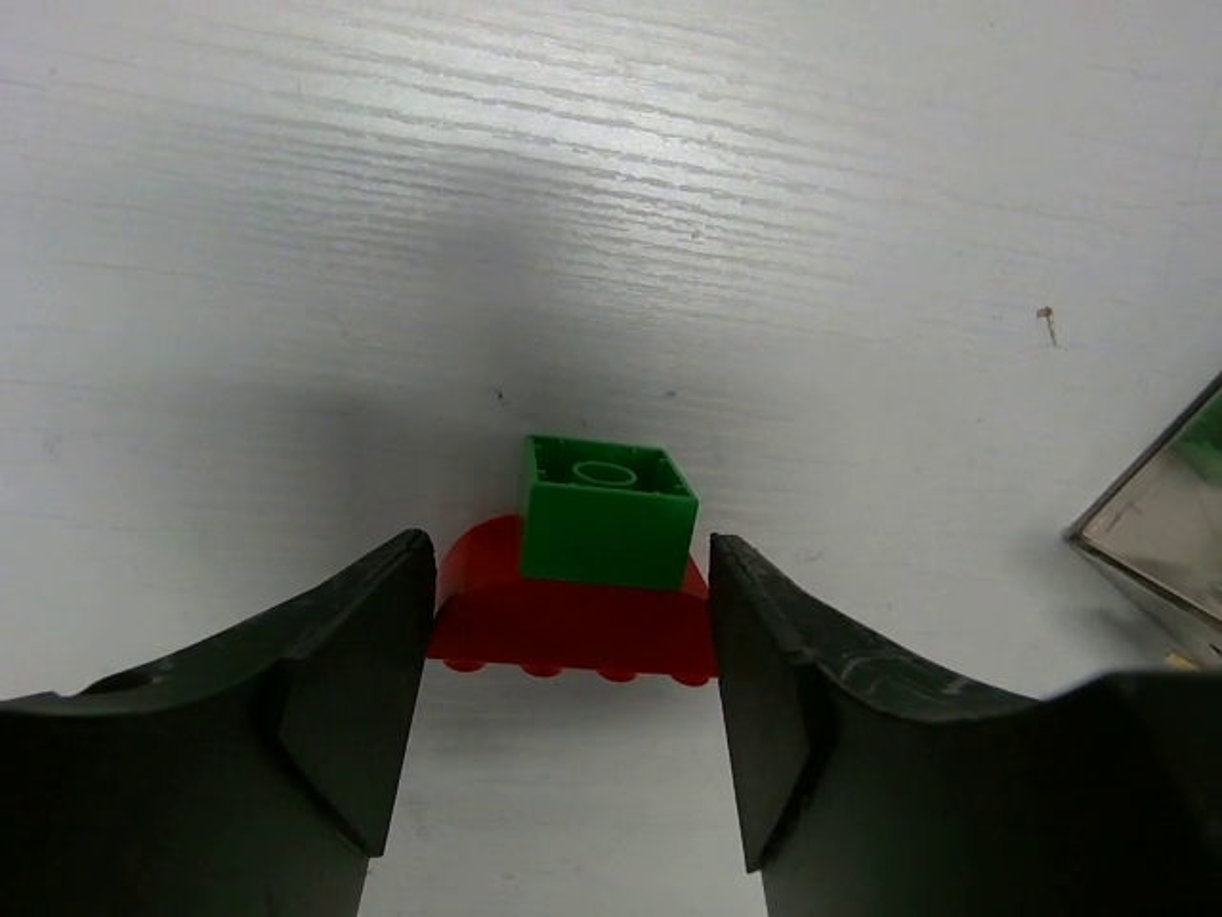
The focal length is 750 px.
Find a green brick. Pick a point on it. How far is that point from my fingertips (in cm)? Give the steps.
Where the fingertips would meet: at (569, 550), depth ≈ 14.9 cm
Green brick: at (604, 507), depth ≈ 13.3 cm
Forward = object depth - fingertip depth = 13.3 - 14.9 = -1.6 cm
Right of the fingertips ≈ 0.7 cm
Down from the fingertips ≈ -0.9 cm
Straight-line distance = sqrt(forward^2 + right^2 + down^2) = sqrt((-1.6)^2 + 0.7^2 + (-0.9)^2) = 2.0 cm
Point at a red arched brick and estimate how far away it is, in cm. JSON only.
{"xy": [575, 625], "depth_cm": 14.2}
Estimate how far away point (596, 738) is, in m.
0.192
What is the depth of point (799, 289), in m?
0.162
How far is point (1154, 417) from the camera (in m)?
0.182
